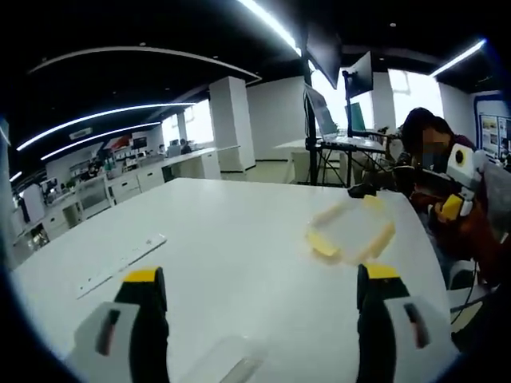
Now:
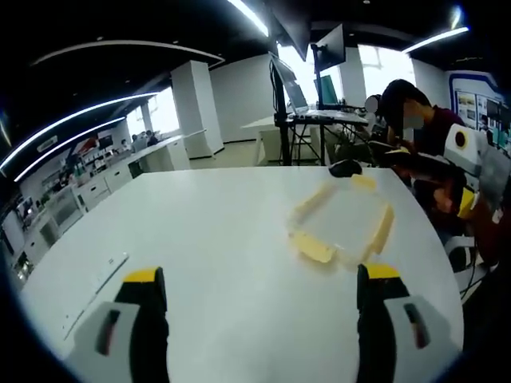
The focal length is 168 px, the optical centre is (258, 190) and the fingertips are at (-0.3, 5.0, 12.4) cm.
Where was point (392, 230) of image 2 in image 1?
[391, 242]
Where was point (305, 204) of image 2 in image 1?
[321, 215]
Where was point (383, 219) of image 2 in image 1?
[384, 232]
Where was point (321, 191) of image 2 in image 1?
[337, 207]
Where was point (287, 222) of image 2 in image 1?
[304, 231]
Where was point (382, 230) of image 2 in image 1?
[381, 240]
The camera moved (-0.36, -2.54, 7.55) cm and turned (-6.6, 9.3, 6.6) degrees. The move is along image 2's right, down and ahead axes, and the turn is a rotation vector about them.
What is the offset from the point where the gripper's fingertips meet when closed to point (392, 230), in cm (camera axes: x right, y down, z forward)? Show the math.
In image 1: (391, 242)
Lens distortion: too large to triangulate
Depth by eye ≈ 21.2 cm
Right of the camera ≈ 22.7 cm
Down from the camera ≈ 6.9 cm
Offset = (right, down, depth) − fingertips = (22.7, 6.9, 21.2) − (-0.3, 5.0, 12.4) = (23.0, 1.9, 8.8) cm
Would the fingertips close on that exact spot? no
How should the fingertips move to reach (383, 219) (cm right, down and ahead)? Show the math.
In image 1: (384, 232)
Lens distortion: too large to triangulate
Depth by eye ≈ 22.2 cm
Right of the camera ≈ 21.0 cm
Down from the camera ≈ 4.9 cm
Offset = (right, down, depth) − fingertips = (21.0, 4.9, 22.2) − (-0.3, 5.0, 12.4) = (21.3, -0.1, 9.8) cm
Would the fingertips close on that exact spot? no
